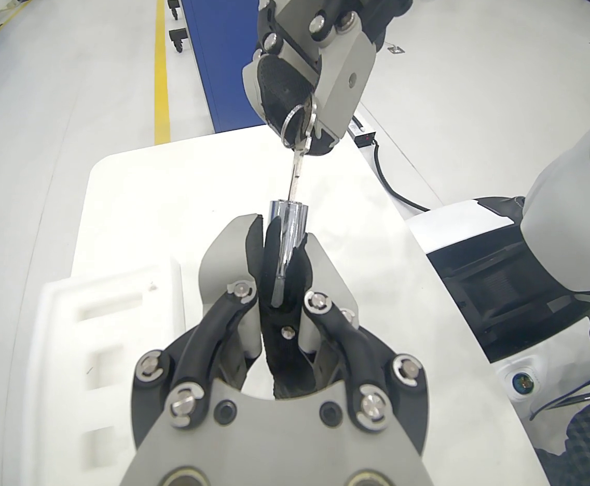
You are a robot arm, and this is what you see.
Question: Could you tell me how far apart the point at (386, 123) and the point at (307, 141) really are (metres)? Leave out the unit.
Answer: 1.805

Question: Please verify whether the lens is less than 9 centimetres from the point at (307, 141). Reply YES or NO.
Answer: NO

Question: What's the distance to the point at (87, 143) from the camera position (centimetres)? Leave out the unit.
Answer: 143.6

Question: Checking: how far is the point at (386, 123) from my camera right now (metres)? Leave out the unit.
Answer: 1.643

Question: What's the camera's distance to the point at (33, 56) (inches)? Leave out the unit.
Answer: 83.4

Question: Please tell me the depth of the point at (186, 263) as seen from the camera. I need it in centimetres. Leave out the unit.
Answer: 41.2

